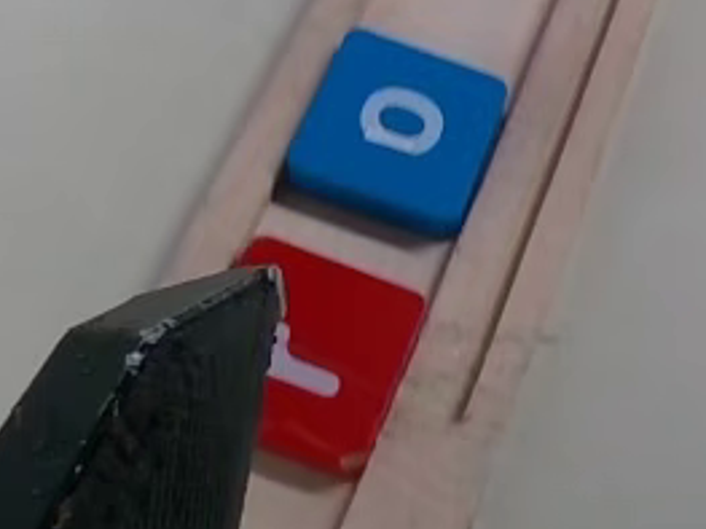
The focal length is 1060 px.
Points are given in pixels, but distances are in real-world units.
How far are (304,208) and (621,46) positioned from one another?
6.5cm

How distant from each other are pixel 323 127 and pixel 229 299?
0.087m

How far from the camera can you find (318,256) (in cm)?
16.7

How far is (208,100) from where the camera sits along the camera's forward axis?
185 millimetres

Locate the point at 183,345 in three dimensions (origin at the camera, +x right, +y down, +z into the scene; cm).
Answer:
(-1.2, 0.6, 8.2)

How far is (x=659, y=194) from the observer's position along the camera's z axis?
0.588ft

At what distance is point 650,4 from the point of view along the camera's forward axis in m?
0.193

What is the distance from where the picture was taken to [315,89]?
18.2cm

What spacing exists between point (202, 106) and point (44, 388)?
115mm

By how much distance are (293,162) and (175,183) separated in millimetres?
20

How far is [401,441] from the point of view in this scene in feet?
0.527

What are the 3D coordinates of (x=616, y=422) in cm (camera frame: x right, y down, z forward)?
(4.1, 2.5, 16.4)

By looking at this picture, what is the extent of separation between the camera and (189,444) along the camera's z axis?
0.083 meters

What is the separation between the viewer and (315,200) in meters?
0.178

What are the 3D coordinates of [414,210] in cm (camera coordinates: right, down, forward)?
(1.0, -0.9, 17.3)

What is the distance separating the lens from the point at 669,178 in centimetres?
18.0
